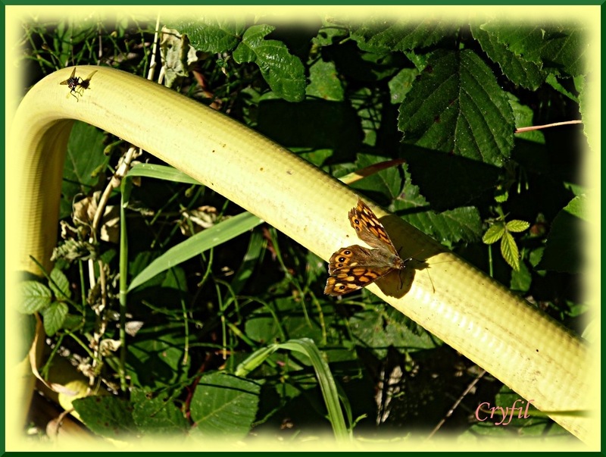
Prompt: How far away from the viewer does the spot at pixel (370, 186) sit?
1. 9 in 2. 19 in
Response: 2

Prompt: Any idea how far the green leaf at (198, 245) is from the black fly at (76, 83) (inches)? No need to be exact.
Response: 5 in

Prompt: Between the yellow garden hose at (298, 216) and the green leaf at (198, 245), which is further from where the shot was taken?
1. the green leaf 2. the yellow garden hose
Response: 1

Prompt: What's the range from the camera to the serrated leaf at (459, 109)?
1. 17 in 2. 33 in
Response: 1

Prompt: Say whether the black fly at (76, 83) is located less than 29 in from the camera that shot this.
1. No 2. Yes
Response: 2

